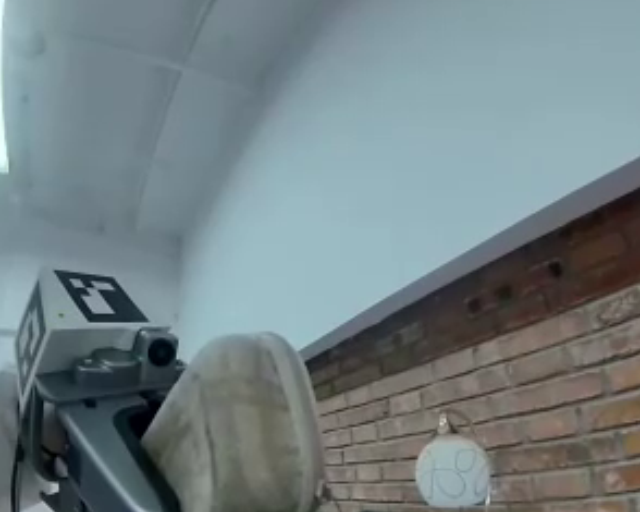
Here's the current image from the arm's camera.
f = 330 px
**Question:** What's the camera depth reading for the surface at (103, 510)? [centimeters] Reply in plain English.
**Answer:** It's 9.8 cm away.

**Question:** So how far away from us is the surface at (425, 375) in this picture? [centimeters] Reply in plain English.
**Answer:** Approximately 74.8 cm.

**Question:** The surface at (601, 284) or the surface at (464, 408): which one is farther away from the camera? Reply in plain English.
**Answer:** The surface at (464, 408) is deeper.

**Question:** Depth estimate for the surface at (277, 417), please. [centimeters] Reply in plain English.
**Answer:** Depth: 9.6 cm.

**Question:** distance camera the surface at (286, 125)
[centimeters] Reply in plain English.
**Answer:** Estimated at 155.4 cm.

